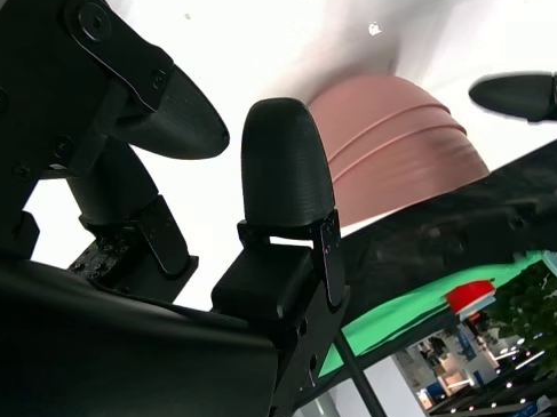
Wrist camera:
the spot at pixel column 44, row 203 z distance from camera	292 mm.
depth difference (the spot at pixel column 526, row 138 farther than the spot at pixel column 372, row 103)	367 mm.
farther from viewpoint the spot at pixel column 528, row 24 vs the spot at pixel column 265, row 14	The spot at pixel column 528, row 24.
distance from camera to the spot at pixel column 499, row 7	349 mm.
